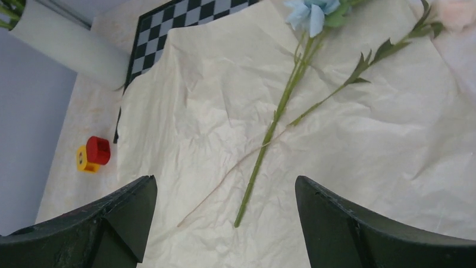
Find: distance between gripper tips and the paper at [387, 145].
Approximately 9.0 inches.
